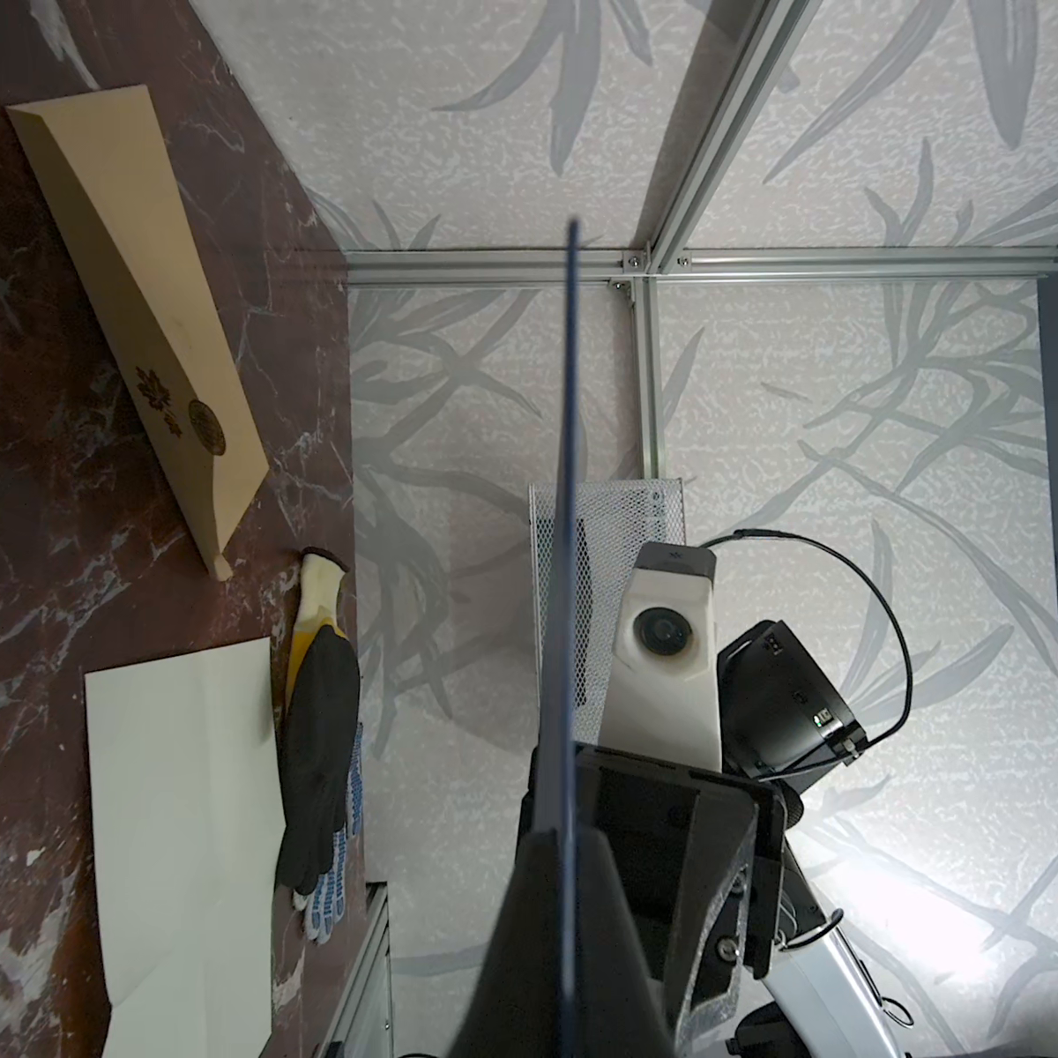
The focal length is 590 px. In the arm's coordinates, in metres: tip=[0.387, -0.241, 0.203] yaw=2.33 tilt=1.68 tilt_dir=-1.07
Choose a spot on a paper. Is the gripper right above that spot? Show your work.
Paper: pixel (189, 821)
Going straight down, the gripper lands: left of the image
Error right in the image ≈ -0.123 m (measured in the arm's xy plane; from this camera angle, the point appears right of the landing spot)
Error up in the image ≈ 0.219 m
Image right, in the arm's axes = (cos(yaw), sin(yaw)) = (cos(2.33), sin(2.33)) = (-0.688, 0.725)
Image up, in the arm's axes = (-sin(yaw), cos(yaw)) = (-0.725, -0.688)
Move = error right × image right + error up × image up = -0.123 × (-0.688, 0.725) + 0.219 × (-0.725, -0.688) = (-0.074, -0.240) m
New position = tip + move = (0.387, -0.241) + (-0.074, -0.240) = (0.313, -0.481) m
Length of the move = √((-0.074)² + (-0.240)²) = 0.251 m
Lined up (within 0.02 m)? 0.251 ≥ 0.02, so no
